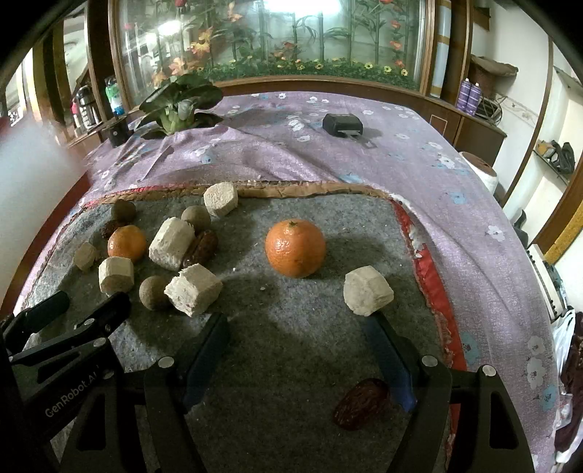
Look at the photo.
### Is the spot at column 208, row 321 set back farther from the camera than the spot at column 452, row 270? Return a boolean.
false

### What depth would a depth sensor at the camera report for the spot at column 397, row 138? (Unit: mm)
Estimated at 286 mm.

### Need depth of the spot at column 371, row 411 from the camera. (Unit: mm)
The camera is 76 mm from the spot at column 371, row 411.

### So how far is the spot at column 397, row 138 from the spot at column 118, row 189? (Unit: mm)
Straight line: 411 mm.

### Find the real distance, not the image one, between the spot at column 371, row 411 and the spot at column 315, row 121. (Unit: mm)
My estimate is 384 mm.

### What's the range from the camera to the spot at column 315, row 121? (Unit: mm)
Roughly 323 mm from the viewpoint.

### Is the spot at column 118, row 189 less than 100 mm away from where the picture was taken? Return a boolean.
false

